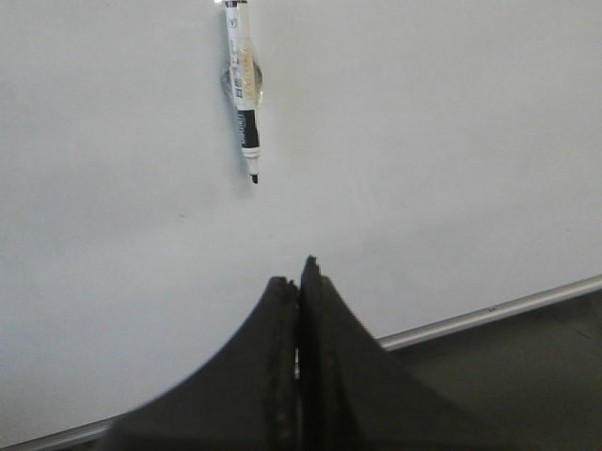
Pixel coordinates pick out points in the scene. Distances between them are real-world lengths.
| the point at (45, 347) distance from the point at (70, 78) | 223 mm |
| direct distance the point at (261, 268)–the point at (91, 23) | 229 mm |
| camera range to the point at (70, 78) | 324 mm |
| the point at (225, 119) depth (from camera) | 358 mm |
| the point at (375, 54) camera depth | 366 mm |
| line length the point at (346, 302) to the point at (375, 54) | 226 mm |
| the point at (45, 347) z distance from camera | 388 mm |
